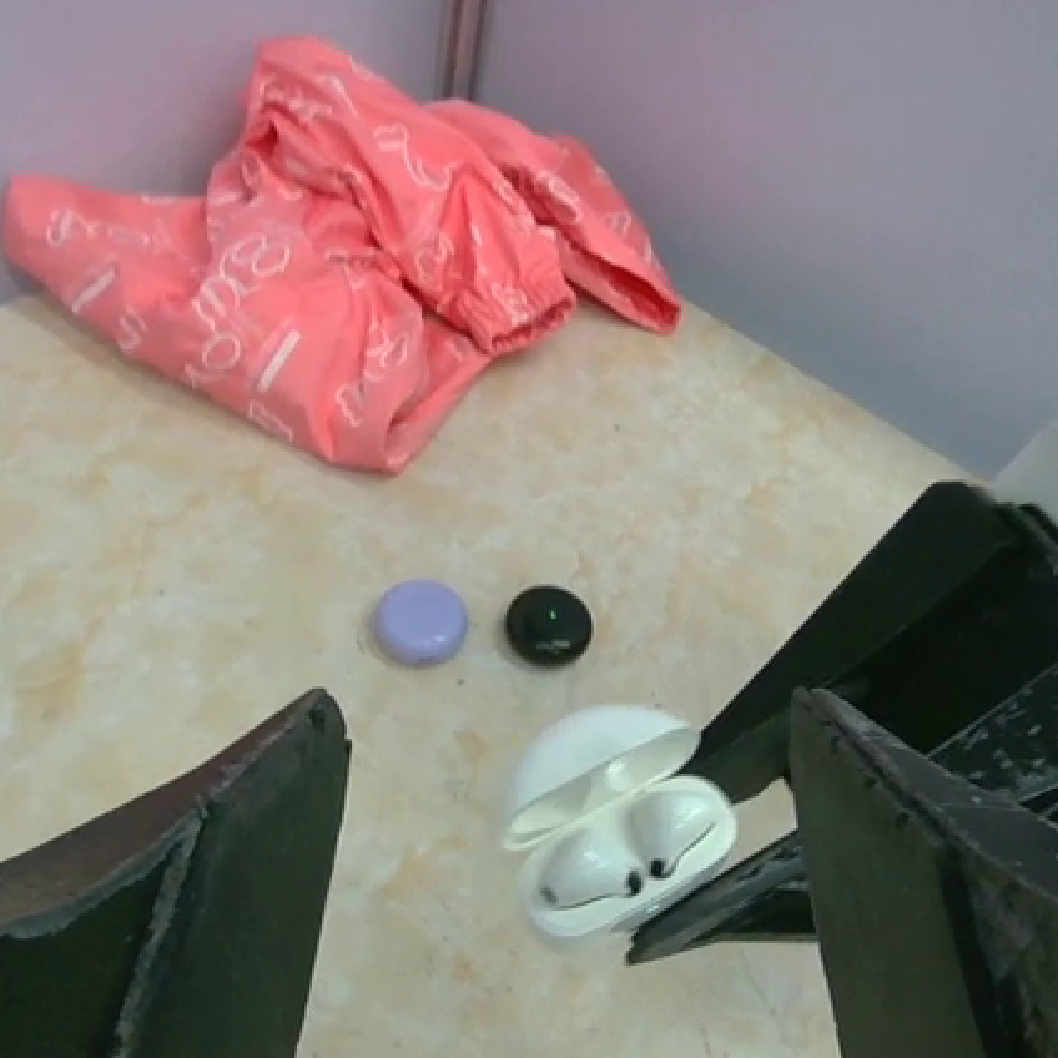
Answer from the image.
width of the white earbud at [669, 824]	1.7 cm.
